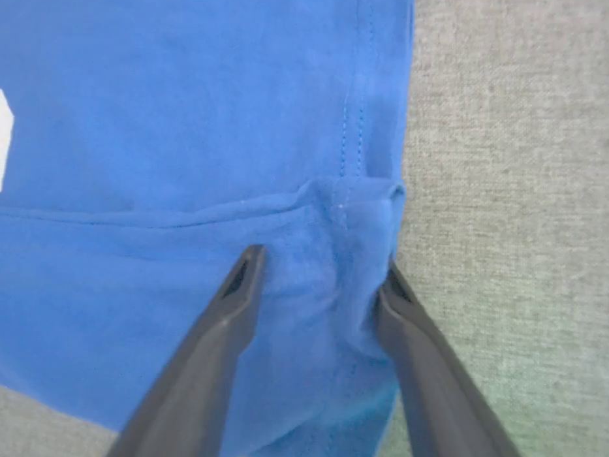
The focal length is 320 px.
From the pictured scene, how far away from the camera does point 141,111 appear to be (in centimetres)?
12.9

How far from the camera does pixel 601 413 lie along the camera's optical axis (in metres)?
0.08

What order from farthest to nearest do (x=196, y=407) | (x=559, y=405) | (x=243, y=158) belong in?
(x=243, y=158) → (x=559, y=405) → (x=196, y=407)

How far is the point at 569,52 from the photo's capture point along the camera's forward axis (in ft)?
0.29

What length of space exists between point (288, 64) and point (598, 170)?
0.10 m

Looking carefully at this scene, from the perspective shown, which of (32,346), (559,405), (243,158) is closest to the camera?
(559,405)

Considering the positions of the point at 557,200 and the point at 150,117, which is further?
the point at 150,117

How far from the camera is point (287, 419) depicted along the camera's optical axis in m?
0.10

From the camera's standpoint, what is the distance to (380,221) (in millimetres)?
92

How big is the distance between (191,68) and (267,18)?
0.03 meters

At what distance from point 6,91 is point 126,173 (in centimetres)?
9.0

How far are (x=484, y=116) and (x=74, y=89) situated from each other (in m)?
0.16

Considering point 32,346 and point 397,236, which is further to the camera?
point 32,346

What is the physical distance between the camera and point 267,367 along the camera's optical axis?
0.353ft

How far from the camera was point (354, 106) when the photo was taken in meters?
0.10

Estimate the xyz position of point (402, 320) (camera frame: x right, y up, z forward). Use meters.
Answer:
(0.024, -0.022, 0.079)

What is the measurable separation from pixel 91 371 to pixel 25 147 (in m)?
0.10

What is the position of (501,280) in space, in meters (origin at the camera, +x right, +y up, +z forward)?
(0.054, -0.014, 0.089)

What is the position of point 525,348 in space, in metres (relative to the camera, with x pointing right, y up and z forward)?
(0.060, -0.032, 0.086)

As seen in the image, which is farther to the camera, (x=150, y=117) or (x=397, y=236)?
(x=150, y=117)

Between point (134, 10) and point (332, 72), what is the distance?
0.312 feet

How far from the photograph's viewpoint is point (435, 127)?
9.6 centimetres

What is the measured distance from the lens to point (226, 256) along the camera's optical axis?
4.48 inches
